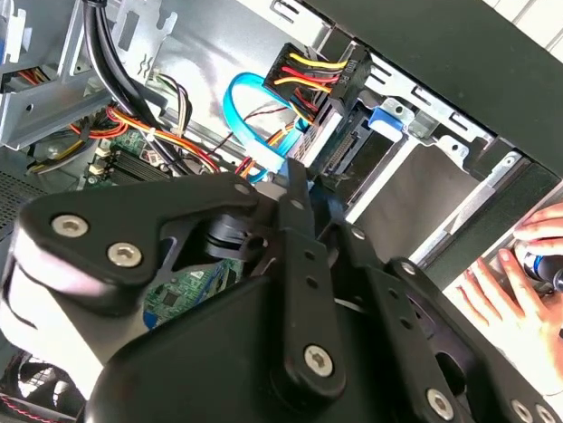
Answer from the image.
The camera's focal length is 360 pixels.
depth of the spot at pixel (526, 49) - 0.143m
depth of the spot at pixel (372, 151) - 0.188m
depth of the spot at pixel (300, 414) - 0.062m
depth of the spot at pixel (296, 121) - 0.248m
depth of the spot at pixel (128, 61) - 0.257m
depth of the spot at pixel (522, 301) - 0.393m
